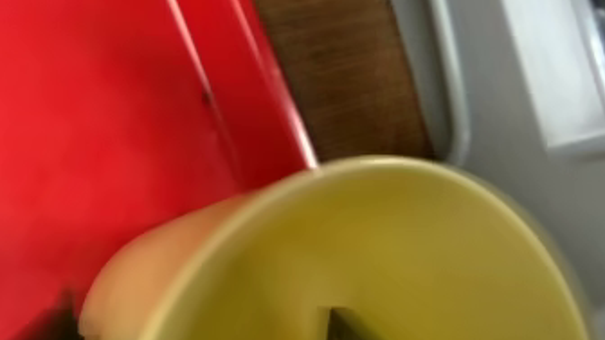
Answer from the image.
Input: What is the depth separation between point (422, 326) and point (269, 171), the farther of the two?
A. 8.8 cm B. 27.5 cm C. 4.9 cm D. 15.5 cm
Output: C
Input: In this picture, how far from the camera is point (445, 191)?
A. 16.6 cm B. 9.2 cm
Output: B
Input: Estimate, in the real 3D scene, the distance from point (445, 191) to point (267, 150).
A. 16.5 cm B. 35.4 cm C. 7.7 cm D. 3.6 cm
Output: C
